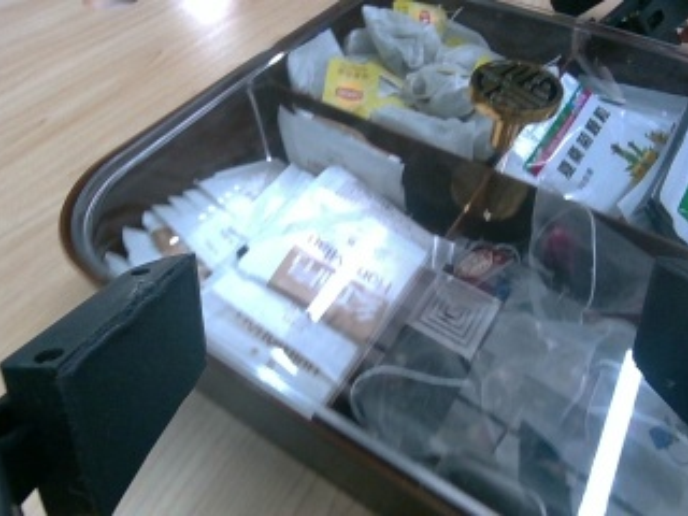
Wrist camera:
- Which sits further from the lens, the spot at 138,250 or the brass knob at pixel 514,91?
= spot at 138,250
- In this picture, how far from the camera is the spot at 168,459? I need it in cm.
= 17.8
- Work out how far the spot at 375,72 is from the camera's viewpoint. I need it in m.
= 0.250
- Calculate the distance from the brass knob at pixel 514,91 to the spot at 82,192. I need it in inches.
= 6.3
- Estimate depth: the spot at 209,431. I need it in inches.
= 7.2
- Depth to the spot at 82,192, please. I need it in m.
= 0.177
